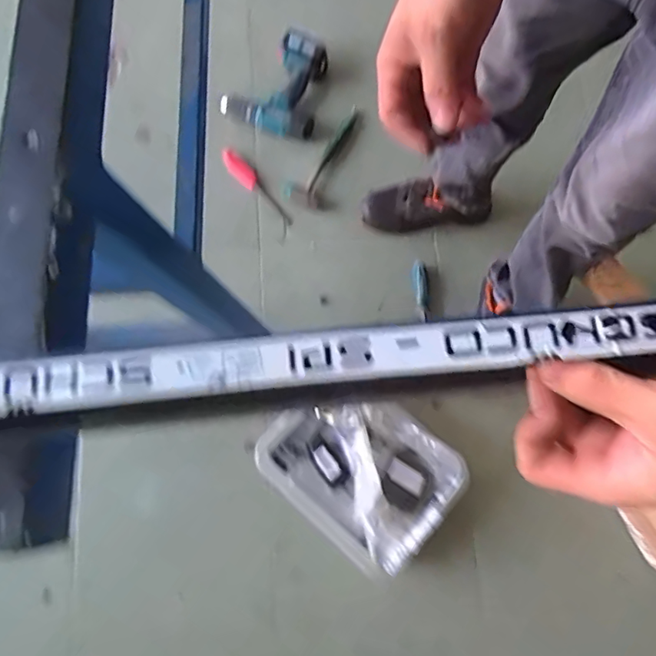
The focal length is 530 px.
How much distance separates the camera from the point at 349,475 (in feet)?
3.461

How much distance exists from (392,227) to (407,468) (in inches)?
21.12

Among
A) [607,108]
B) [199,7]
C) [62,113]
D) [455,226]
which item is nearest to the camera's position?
[62,113]

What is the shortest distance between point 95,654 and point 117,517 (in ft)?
0.903

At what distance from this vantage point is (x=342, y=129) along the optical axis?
1281 mm

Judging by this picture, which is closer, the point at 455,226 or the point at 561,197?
the point at 561,197

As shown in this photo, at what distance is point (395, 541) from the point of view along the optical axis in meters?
1.007

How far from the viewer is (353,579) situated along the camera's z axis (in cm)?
116.2

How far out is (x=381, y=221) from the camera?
1.202 m

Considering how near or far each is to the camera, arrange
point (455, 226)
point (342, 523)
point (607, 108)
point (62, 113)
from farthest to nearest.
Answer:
point (455, 226), point (342, 523), point (607, 108), point (62, 113)

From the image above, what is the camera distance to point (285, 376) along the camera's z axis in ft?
0.863

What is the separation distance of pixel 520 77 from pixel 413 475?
72.3cm

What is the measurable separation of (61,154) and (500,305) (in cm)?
86.6

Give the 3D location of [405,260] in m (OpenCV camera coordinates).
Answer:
(0.178, -0.153, 1.204)

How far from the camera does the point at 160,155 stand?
138.7cm

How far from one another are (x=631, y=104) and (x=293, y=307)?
75.1cm

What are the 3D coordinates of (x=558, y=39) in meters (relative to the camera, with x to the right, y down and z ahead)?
(0.264, -0.330, 0.606)

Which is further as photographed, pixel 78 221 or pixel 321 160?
pixel 321 160

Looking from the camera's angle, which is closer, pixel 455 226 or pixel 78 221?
pixel 78 221

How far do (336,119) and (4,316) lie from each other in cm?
107.9

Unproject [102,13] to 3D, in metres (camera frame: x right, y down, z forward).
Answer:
(-0.195, -0.271, 0.456)

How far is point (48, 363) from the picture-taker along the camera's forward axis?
0.885ft

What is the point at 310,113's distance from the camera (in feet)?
4.203
